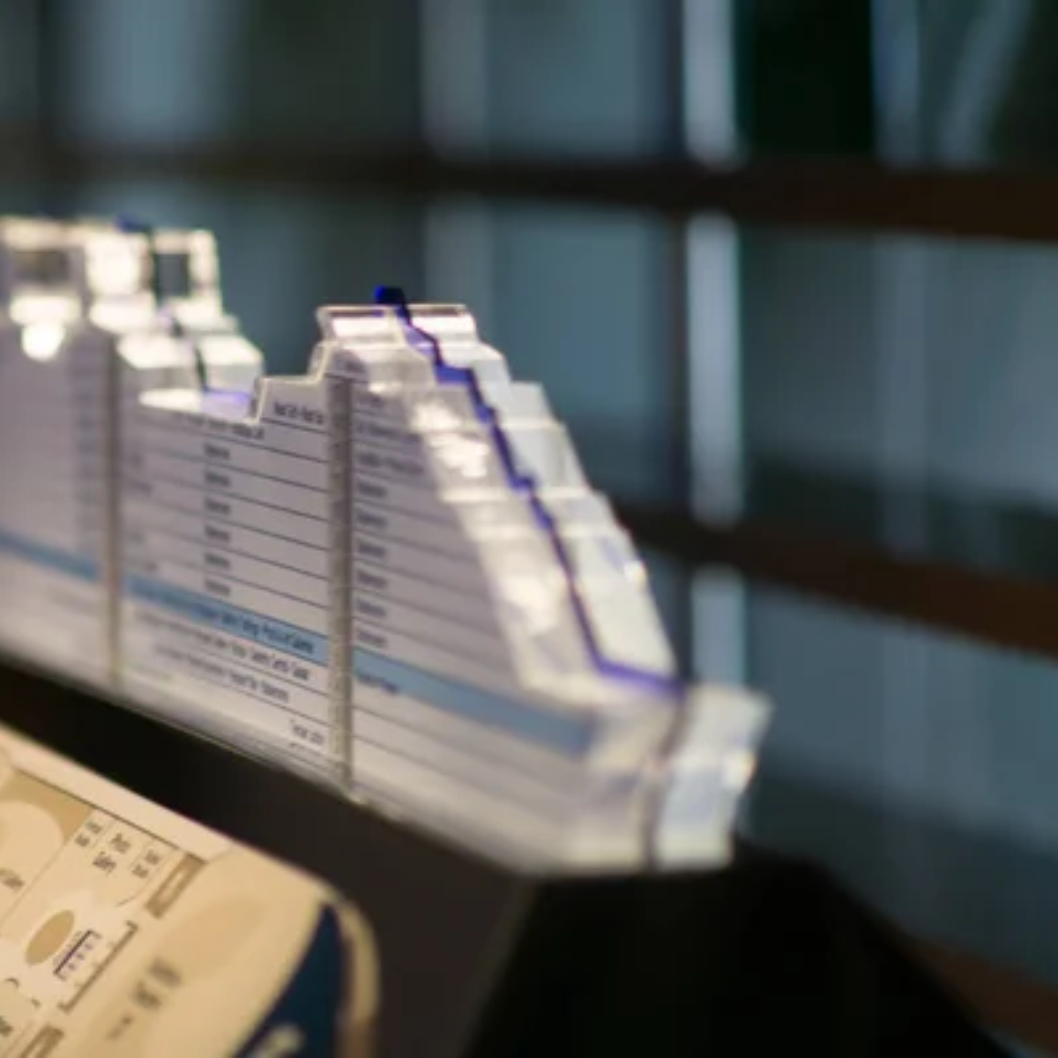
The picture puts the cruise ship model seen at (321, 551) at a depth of 1.23 meters.
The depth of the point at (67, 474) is 1.48 meters.
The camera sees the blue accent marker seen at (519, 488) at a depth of 1.12 meters.
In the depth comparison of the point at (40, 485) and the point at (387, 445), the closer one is the point at (387, 445).
